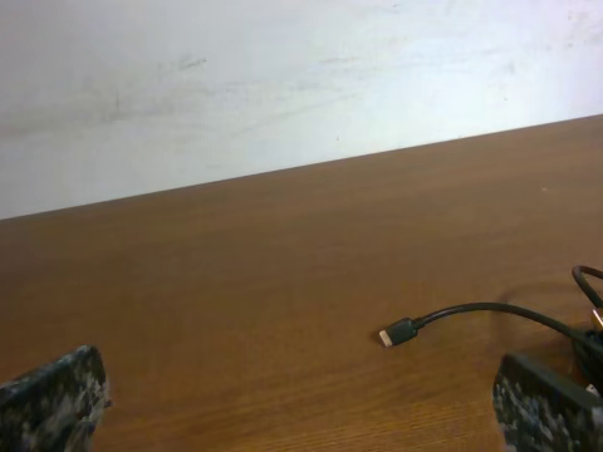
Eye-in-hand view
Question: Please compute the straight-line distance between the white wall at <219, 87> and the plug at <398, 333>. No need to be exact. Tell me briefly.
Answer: ~41 cm

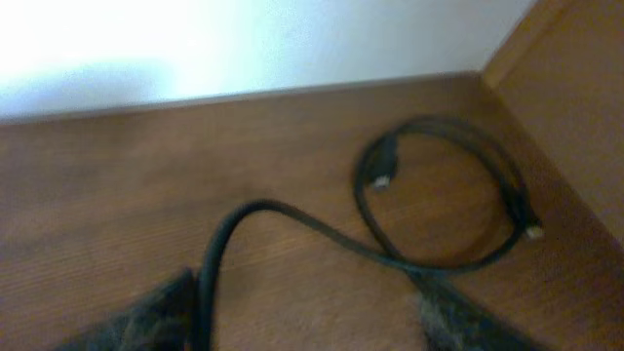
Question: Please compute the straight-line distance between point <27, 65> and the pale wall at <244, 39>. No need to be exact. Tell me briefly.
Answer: ~14 cm

